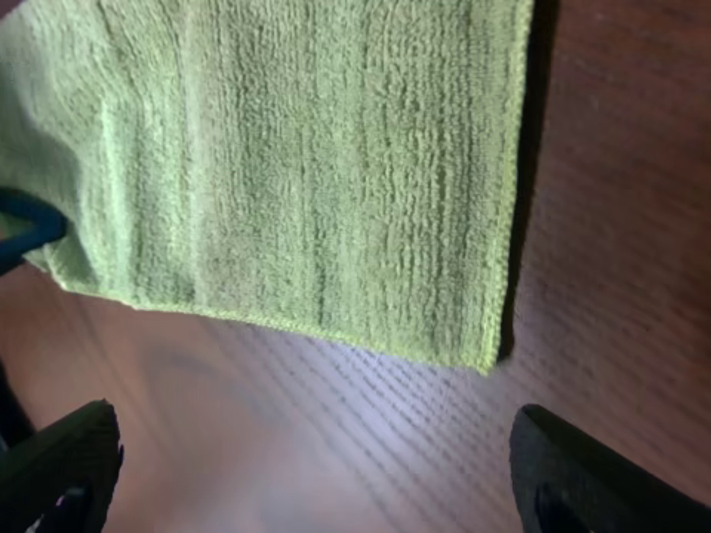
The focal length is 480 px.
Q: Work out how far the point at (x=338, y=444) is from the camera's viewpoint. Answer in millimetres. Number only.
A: 182
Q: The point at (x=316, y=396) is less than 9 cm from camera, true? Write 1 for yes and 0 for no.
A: 0
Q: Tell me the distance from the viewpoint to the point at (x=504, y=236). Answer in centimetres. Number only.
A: 14
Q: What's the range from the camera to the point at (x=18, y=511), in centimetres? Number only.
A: 6
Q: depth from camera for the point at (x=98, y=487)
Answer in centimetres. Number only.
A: 8
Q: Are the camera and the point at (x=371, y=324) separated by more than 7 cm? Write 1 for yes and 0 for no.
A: 1
